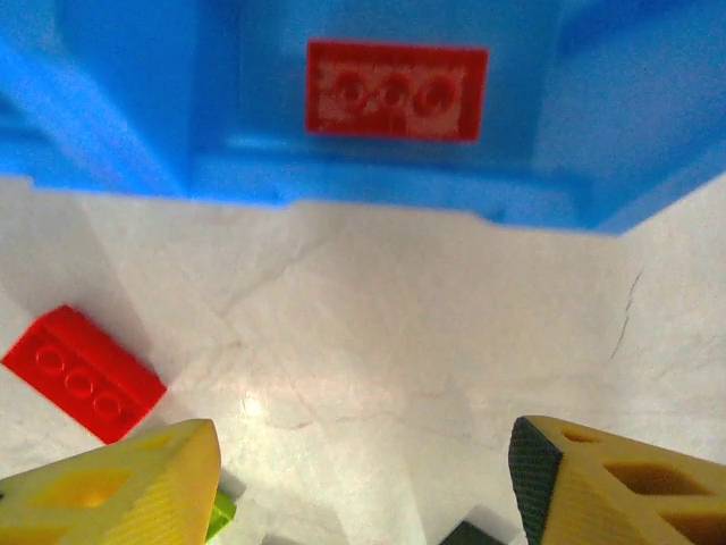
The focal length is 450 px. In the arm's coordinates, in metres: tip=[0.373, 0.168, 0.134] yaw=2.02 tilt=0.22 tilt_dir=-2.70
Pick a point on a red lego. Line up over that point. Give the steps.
Red lego: pixel (64, 357)
Spot straight below the gripper: (363, 288)
Offset right in the image ≈ -0.135 m
Offset up in the image ≈ -0.025 m
Image right, in the arm's axes = (cos(yaw), sin(yaw)) = (cos(2.02), sin(2.02)) = (-0.434, 0.901)
Image up, in the arm's axes = (-sin(yaw), cos(yaw)) = (-0.901, -0.434)
Move = offset right × image right + offset up × image up = -0.135 × (-0.434, 0.901) + (-0.025) × (-0.901, -0.434) = (0.081, -0.111) m
Target = tip + move = (0.373, 0.168) + (0.081, -0.111) = (0.454, 0.057) m
Distance to move = √(0.081² + (-0.111)²) = 0.137 m
Lined up before the move (within 0.02 m)? 0.137 ≥ 0.02, so no
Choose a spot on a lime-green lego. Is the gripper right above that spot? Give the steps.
Lime-green lego: pixel (222, 513)
Spot straight below the gripper: (363, 288)
Offset right in the image ≈ -0.075 m
Offset up in the image ≈ -0.118 m
Image right, in the arm's axes = (cos(yaw), sin(yaw)) = (cos(2.02), sin(2.02)) = (-0.434, 0.901)
Image up, in the arm's axes = (-sin(yaw), cos(yaw)) = (-0.901, -0.434)
Move = offset right × image right + offset up × image up = -0.075 × (-0.434, 0.901) + (-0.118) × (-0.901, -0.434) = (0.139, -0.016) m
Target = tip + move = (0.373, 0.168) + (0.139, -0.016) = (0.512, 0.152) m
Distance to move = √(0.139² + (-0.016)²) = 0.140 m
Lined up (within 0.02 m)? 0.140 ≥ 0.02, so no
